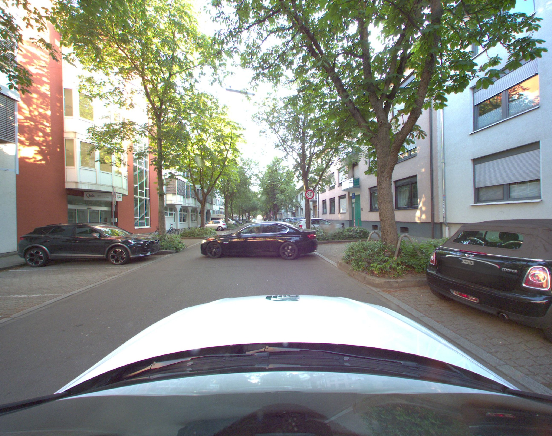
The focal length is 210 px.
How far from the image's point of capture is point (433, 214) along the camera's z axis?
1058 cm

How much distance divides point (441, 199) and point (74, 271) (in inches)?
606

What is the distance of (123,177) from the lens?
48.8ft

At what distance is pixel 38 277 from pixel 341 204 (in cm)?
2238

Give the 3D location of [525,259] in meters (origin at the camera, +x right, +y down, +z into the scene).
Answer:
(3.00, 0.51, 2.52)

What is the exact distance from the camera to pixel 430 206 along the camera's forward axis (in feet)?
35.8

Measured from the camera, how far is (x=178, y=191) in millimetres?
24430

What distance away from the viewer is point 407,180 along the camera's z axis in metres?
12.8

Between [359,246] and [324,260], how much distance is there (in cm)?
198

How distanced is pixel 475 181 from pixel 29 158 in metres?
20.5

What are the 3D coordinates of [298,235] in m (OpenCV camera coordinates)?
(0.72, 0.70, 7.73)

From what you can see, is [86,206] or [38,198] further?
[86,206]

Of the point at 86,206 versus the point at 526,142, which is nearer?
the point at 526,142

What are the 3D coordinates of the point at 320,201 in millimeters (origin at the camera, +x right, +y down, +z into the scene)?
(6027, -2205, 30826)

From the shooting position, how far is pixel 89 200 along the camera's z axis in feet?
43.2

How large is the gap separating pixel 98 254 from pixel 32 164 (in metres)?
7.24

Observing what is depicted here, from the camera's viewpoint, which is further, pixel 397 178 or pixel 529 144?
pixel 397 178

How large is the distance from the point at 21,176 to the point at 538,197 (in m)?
20.7

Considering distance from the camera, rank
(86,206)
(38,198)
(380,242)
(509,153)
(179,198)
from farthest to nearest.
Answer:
(179,198)
(86,206)
(38,198)
(509,153)
(380,242)

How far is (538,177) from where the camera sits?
6663 millimetres

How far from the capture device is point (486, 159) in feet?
27.2

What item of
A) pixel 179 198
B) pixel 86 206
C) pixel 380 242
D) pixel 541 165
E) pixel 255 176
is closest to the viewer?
pixel 380 242

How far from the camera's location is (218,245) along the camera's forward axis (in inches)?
323
